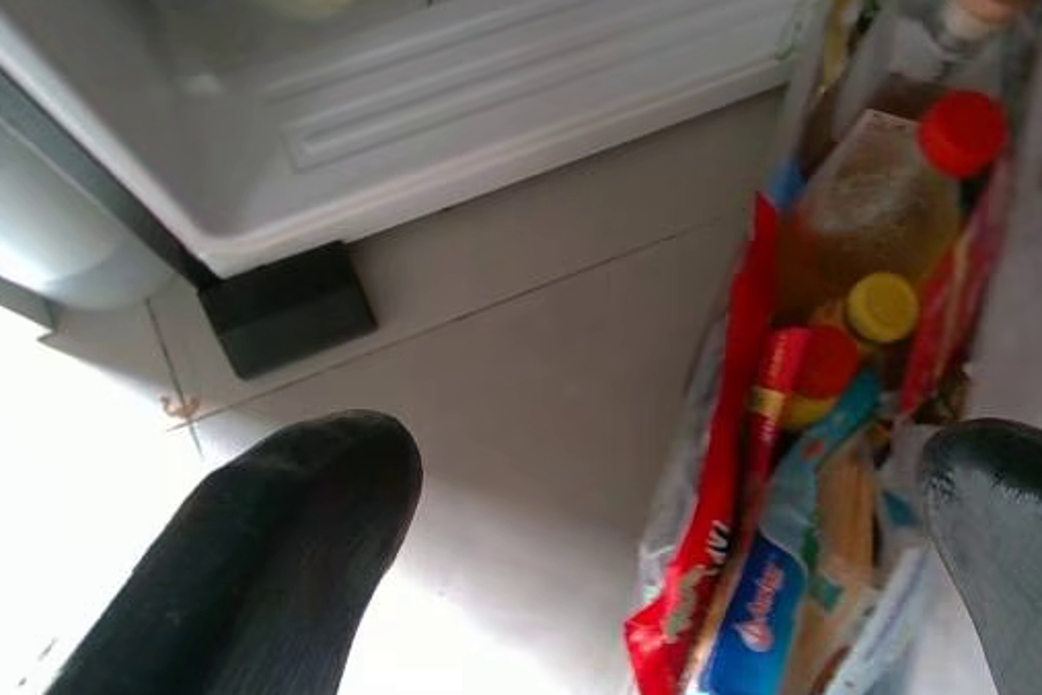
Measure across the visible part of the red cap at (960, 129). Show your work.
True size ~ 3.7 cm
Edge pixels: (935, 105), (992, 161)
Apparent size = sqrt((992 - 935)**2 + (161 - 105)**2) = 80 px
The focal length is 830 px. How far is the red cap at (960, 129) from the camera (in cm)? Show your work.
Depth = focal length * true size / apparent size = 830 * 3.7 / 80 = 38.4 cm
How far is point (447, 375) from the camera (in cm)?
65.0
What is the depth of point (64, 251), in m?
0.52
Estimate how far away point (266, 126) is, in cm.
56.8
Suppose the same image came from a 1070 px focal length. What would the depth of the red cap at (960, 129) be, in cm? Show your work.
Depth = focal length * true size / apparent size = 1070 * 3.7 / 80 = 49.5 cm
